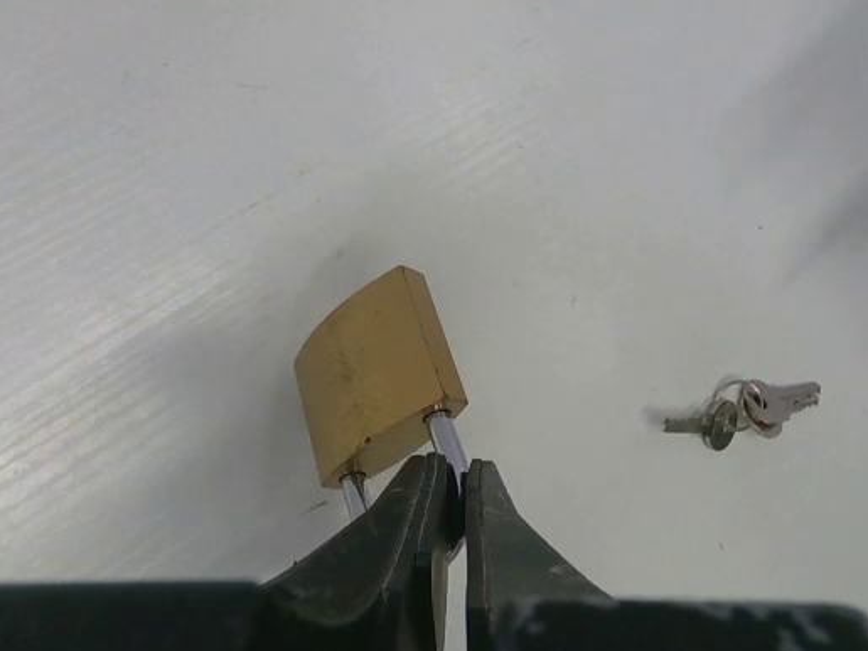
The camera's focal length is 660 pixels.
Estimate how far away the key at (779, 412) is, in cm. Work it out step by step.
Actual size ~ 1.8 cm
Edges: (779, 432), (781, 387)
Size in pixels = sqrt((781 - 779)**2 + (432 - 387)**2) = 45 px
Distance from the camera = focal length * actual size / size in pixels = 660 * 1.8 / 45 = 26.4 cm
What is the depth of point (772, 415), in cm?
25.2
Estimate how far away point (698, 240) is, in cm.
24.7
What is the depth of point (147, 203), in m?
0.176
